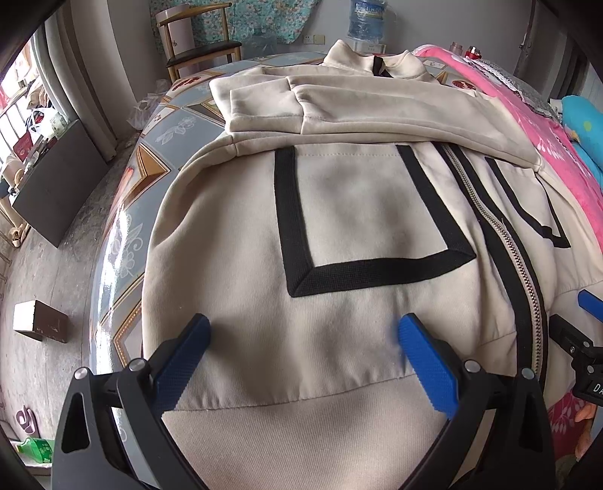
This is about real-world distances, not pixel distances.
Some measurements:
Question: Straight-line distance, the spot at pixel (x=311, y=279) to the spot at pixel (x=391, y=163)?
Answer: 12.3 centimeters

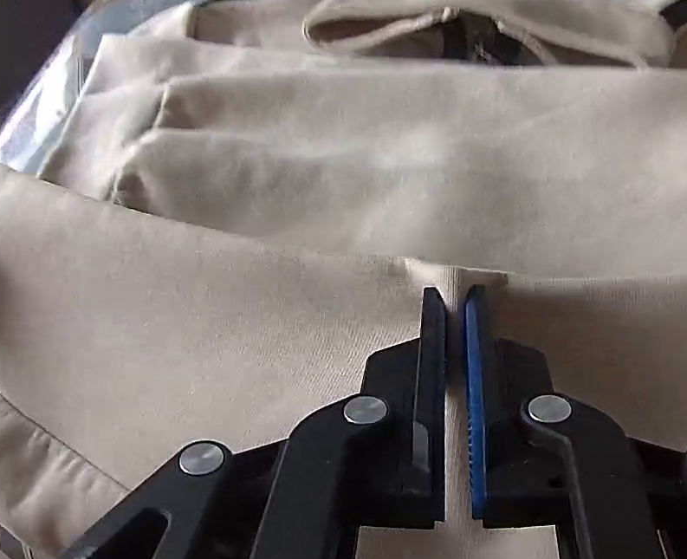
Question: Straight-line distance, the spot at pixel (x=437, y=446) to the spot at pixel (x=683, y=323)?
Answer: 9.7 centimeters

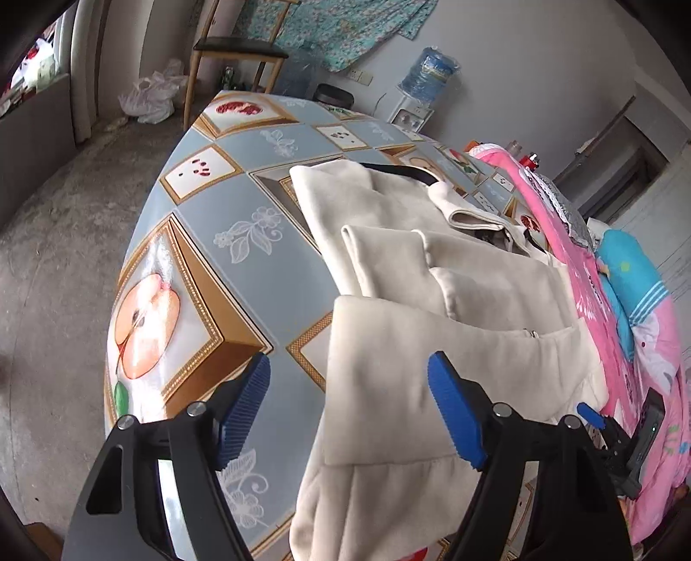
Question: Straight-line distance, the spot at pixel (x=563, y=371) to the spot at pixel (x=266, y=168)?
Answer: 41.8 centimeters

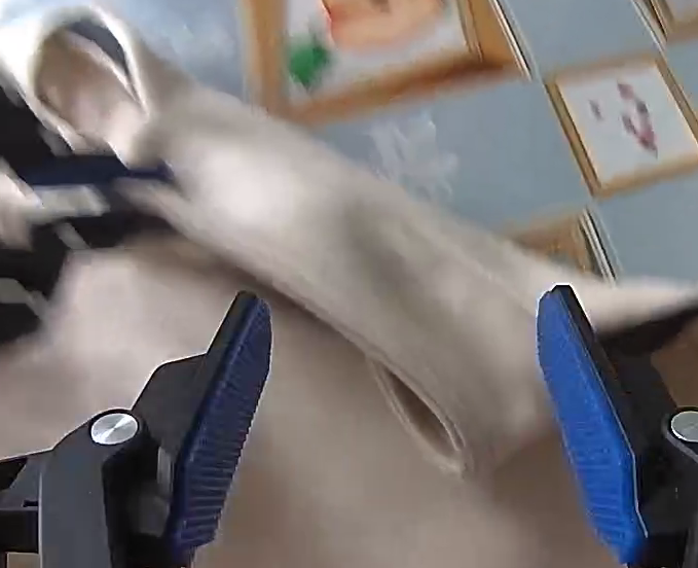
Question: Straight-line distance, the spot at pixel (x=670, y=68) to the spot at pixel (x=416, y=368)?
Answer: 20.8 centimeters

